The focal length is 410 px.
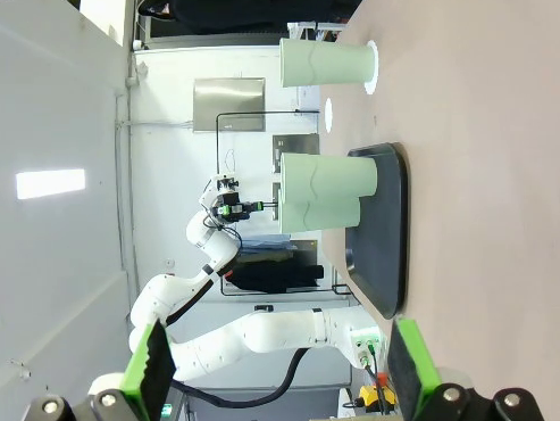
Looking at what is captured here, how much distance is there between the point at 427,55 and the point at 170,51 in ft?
14.085

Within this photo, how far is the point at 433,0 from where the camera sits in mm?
410

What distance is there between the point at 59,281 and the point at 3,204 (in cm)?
93.3

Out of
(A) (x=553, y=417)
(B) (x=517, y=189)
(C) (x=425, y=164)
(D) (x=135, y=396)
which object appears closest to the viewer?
(D) (x=135, y=396)

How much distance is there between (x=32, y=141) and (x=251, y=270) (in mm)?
2669

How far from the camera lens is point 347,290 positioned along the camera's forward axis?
4.475 meters

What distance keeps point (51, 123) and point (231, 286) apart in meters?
2.619

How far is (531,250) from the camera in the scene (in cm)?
27.4

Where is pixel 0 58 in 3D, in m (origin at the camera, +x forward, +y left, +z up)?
(1.921, 1.643, 0.900)

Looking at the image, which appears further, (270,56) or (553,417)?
(270,56)

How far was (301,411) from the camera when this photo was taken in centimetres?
489.2

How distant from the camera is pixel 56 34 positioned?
8.261 ft

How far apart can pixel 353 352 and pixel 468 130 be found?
862 mm

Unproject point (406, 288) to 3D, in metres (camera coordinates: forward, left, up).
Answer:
(0.558, -0.178, -0.110)

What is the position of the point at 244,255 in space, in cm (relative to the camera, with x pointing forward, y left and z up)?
(440.1, 37.8, -48.2)

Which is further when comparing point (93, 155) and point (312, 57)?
point (93, 155)

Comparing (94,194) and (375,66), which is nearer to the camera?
(375,66)

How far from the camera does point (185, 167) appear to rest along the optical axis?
4331 millimetres

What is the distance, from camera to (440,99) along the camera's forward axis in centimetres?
42.6

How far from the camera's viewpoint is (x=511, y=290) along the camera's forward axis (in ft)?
0.984

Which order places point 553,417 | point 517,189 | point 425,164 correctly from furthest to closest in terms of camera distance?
point 425,164, point 517,189, point 553,417

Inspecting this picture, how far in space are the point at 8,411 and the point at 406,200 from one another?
2589 mm

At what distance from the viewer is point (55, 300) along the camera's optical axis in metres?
2.731
